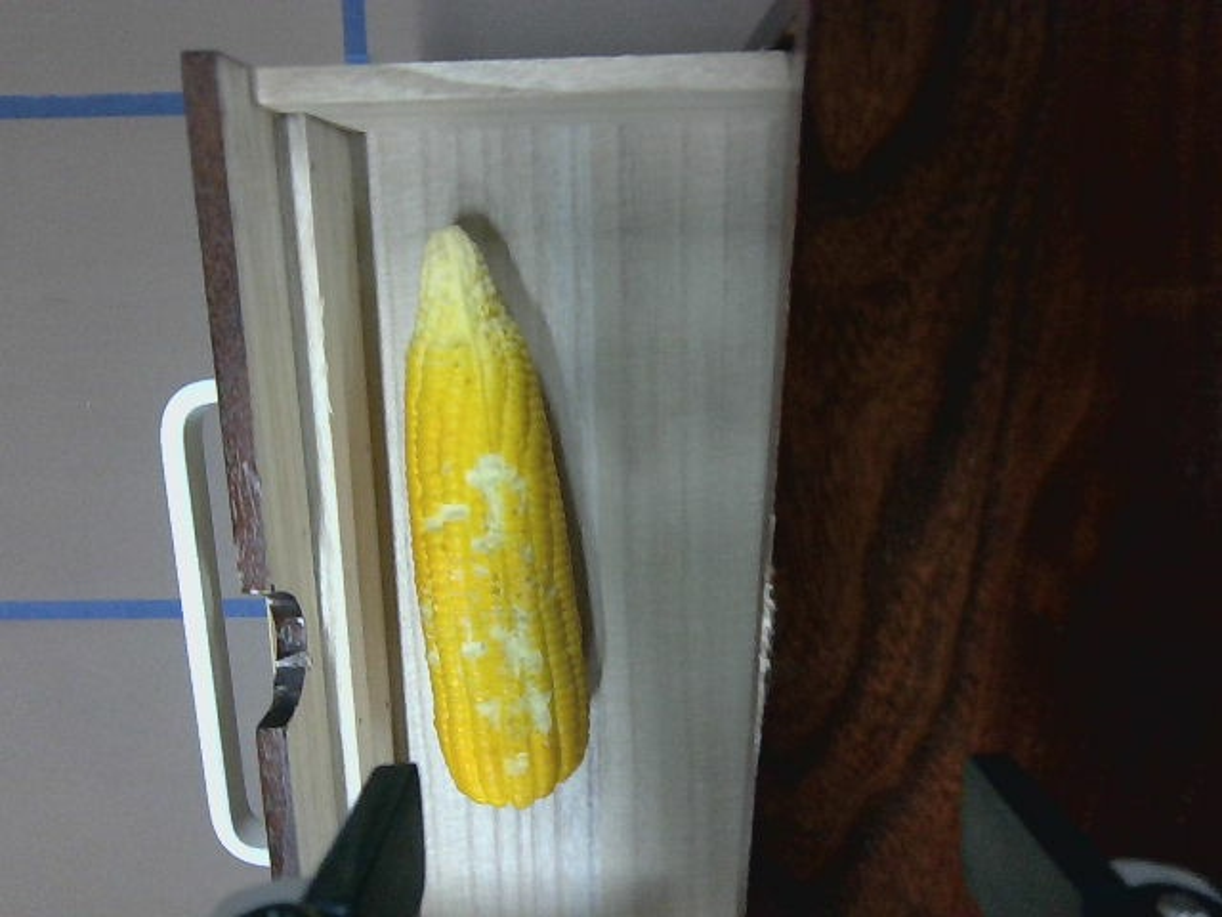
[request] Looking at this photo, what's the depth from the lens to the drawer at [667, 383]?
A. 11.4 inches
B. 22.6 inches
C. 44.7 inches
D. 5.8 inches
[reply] A
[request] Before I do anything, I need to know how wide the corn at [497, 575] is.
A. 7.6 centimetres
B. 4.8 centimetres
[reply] B
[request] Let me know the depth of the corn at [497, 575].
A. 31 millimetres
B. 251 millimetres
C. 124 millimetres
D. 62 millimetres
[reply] B
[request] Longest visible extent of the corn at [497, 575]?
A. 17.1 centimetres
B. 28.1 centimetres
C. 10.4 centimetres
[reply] A
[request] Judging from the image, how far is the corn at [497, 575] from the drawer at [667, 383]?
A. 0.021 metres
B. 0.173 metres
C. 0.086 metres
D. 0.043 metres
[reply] C
